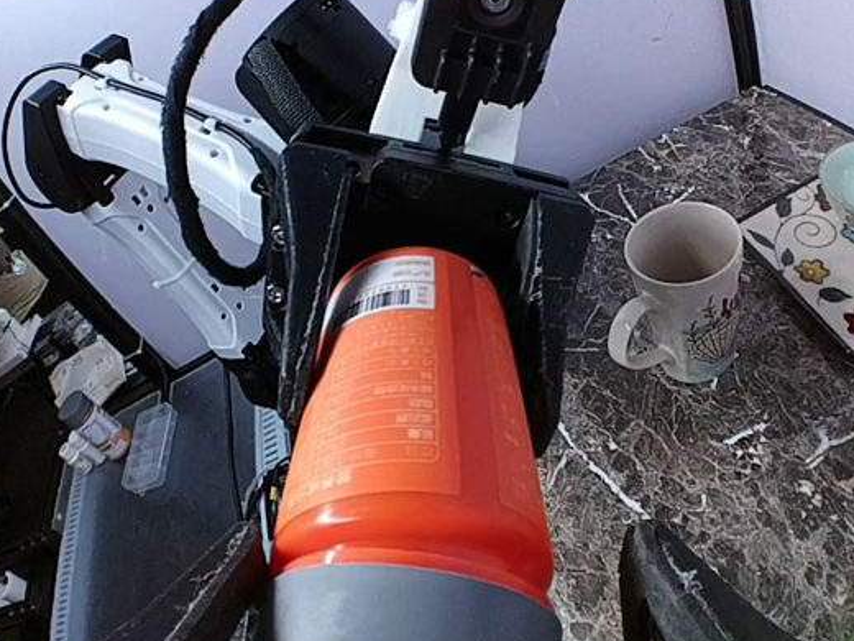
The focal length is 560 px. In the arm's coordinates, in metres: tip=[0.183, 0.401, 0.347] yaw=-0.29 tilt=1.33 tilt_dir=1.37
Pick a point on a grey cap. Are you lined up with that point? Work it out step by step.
Grey cap: at (411, 635)
Spot straight below the gripper: (448, 553)
Error right in the image ≈ 0.003 m
Error up in the image ≈ -0.021 m
Image right, in the arm's axes = (cos(yaw), sin(yaw)) = (cos(-0.29), sin(-0.29)) = (0.958, -0.286)
Image up, in the arm's axes = (-sin(yaw), cos(yaw)) = (0.286, 0.958)
Move = error right × image right + error up × image up = 0.003 × (0.958, -0.286) + (-0.021) × (0.286, 0.958) = (-0.003, -0.021) m
Target = tip + move = (0.183, 0.401) + (-0.003, -0.021) = (0.180, 0.380) m
Length of the move = √((-0.003)² + (-0.021)²) = 0.021 m
Lined up (within 0.02 m)? 0.021 ≥ 0.02, so no
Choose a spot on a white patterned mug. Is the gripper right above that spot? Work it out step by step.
White patterned mug: at (685, 291)
Spot straight below the gripper: (448, 553)
Error right in the image ≈ 0.101 m
Error up in the image ≈ 0.233 m
Image right, in the arm's axes = (cos(yaw), sin(yaw)) = (cos(-0.29), sin(-0.29)) = (0.958, -0.286)
Image up, in the arm's axes = (-sin(yaw), cos(yaw)) = (0.286, 0.958)
Move = error right × image right + error up × image up = 0.101 × (0.958, -0.286) + 0.233 × (0.286, 0.958) = (0.163, 0.194) m
Target = tip + move = (0.183, 0.401) + (0.163, 0.194) = (0.346, 0.595) m
Length of the move = √(0.163² + 0.194²) = 0.253 m
Lined up (within 0.02 m)? 0.253 ≥ 0.02, so no
